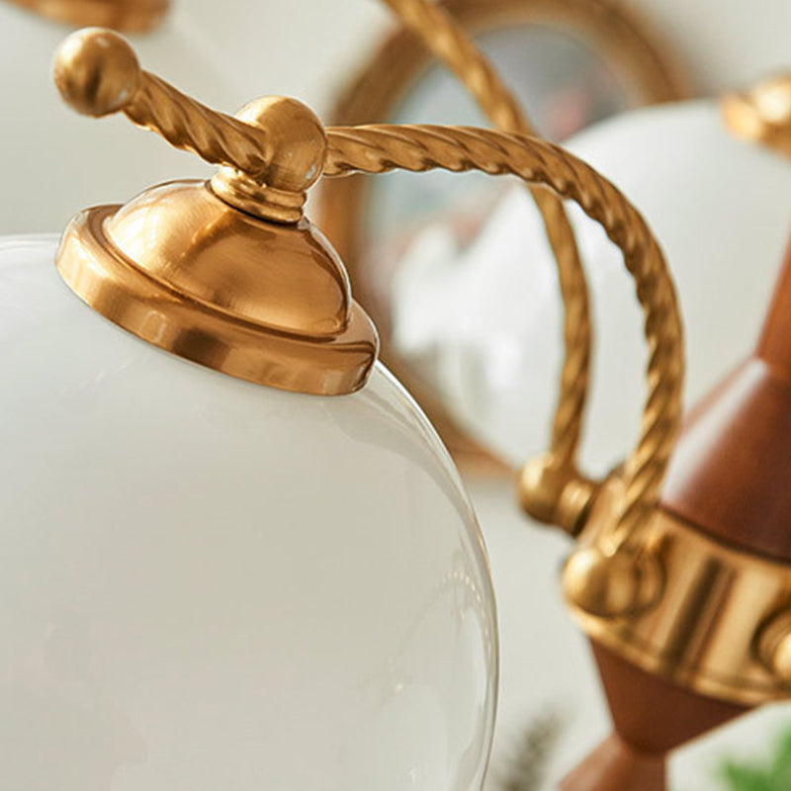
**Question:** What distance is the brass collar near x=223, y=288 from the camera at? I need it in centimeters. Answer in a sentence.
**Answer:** I'd estimate 62.5 cm.

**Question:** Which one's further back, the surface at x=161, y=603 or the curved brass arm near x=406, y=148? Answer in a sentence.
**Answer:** That would be the curved brass arm near x=406, y=148.

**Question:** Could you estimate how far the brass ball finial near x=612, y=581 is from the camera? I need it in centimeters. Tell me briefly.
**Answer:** Depth: 88.3 cm.

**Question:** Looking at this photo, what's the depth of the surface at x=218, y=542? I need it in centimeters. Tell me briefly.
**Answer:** About 55.9 cm.

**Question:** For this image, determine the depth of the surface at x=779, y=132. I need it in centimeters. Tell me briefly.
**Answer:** 119.5 cm, roughly.

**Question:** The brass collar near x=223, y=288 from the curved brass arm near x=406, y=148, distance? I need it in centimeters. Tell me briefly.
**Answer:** Roughly 7.1 cm in a straight line.

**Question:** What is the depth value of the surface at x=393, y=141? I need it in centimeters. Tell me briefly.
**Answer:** Maybe 64.5 cm.

